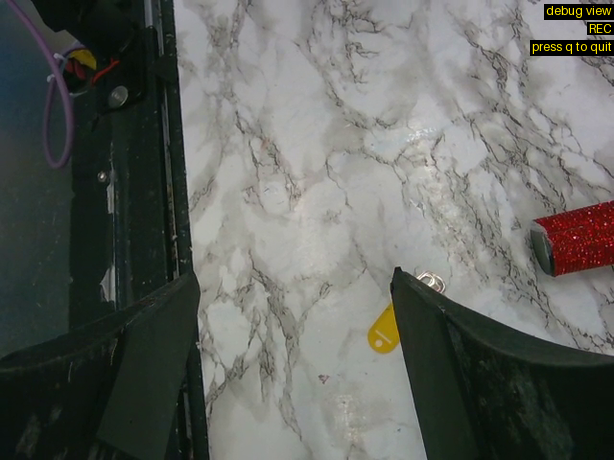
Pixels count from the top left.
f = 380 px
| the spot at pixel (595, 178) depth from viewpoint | 0.264 meters |
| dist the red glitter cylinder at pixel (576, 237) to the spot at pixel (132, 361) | 0.248 meters |
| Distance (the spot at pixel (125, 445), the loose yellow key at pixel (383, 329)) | 0.220 meters |
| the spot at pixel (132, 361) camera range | 0.093 meters |
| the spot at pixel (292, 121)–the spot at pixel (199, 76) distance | 0.140 meters |
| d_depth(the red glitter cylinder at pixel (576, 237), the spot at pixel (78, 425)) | 0.155 meters |
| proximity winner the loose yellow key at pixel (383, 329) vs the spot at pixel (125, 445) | The spot at pixel (125, 445) |
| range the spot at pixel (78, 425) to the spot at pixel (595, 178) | 0.323 meters |
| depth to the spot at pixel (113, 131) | 0.440 meters |
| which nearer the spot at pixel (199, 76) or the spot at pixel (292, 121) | The spot at pixel (292, 121) |
